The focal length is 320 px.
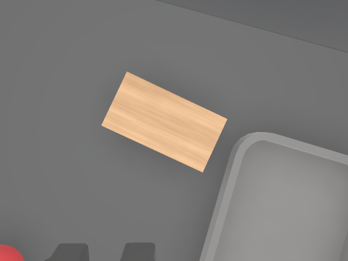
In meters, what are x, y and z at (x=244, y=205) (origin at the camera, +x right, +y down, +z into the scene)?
(0.071, 0.074, 0.319)

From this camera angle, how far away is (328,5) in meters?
0.86

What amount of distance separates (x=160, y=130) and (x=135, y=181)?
0.287ft

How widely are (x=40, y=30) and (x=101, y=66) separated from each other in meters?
0.07

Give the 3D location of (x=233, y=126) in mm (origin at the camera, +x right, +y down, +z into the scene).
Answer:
(60, -4, 323)

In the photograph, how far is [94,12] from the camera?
0.32 metres

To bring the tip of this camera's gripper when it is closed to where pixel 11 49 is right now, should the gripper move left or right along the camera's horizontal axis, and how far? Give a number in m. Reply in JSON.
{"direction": "left", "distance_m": 0.134}

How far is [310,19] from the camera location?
3.167ft

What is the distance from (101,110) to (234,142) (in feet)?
0.45

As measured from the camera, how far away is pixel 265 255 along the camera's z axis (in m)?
0.32

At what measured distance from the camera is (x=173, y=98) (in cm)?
25.4

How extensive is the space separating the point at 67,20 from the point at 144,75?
92 millimetres

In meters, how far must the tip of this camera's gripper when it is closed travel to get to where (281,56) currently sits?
0.28

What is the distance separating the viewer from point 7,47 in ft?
1.05

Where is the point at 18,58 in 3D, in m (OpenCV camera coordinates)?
(-0.151, -0.070, 0.320)

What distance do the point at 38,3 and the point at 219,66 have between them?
0.19 meters

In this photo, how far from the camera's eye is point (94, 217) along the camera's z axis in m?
0.32

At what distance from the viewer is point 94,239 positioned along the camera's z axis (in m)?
0.32

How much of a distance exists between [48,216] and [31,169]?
0.05 metres

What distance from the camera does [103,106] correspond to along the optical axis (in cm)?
32.1
